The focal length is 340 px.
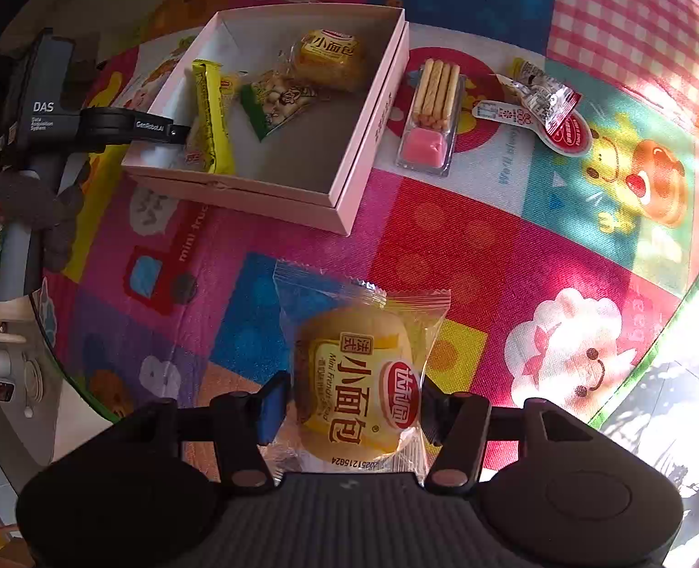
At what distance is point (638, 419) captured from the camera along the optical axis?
0.696 ft

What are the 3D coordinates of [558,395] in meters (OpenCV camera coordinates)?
(0.166, 0.087, 0.226)

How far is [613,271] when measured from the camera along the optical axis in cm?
22.8

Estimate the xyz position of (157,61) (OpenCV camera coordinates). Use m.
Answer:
(-0.276, -0.323, 0.360)

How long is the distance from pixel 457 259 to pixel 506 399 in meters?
0.113

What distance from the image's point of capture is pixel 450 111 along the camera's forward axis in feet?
0.790

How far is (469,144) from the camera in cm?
25.8

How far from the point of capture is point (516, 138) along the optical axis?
9.91 inches

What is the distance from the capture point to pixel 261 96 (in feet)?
0.877

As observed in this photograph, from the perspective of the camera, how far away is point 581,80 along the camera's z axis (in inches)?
9.27

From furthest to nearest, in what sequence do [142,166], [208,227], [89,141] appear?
[208,227] > [142,166] > [89,141]

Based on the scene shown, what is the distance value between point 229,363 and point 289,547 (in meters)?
0.240

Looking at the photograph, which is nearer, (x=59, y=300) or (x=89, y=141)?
(x=89, y=141)

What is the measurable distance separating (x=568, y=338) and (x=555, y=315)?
2.3 centimetres

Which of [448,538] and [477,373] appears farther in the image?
[477,373]

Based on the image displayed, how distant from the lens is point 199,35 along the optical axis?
23.6cm

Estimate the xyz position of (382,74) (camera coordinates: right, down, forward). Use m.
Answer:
(0.022, -0.146, 0.207)

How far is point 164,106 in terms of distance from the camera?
0.792 ft

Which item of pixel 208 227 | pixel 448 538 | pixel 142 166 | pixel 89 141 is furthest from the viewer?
pixel 208 227

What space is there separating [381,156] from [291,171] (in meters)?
0.074

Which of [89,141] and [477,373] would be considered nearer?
[89,141]

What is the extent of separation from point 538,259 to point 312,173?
0.192 metres

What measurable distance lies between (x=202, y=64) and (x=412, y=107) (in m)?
0.191
